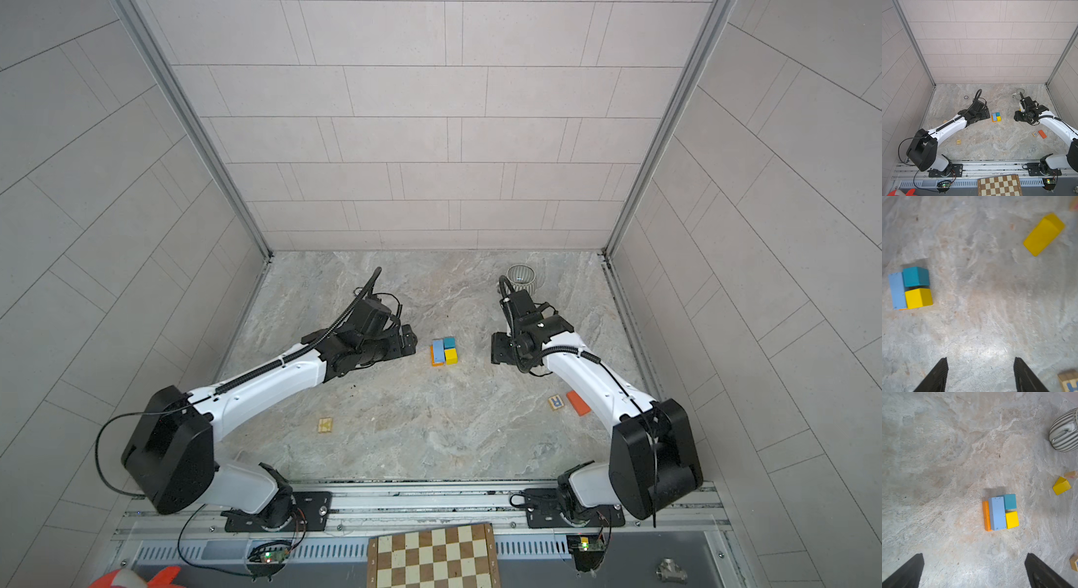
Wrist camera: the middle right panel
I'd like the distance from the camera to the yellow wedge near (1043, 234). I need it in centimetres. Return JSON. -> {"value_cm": 16}
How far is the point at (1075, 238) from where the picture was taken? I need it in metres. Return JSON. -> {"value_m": 0.17}
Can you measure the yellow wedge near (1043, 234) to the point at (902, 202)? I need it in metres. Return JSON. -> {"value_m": 0.26}
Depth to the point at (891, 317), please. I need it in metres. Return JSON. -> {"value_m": 0.24}
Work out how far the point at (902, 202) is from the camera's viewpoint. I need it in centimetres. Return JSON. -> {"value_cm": 22}
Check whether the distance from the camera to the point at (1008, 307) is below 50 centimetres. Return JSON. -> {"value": true}
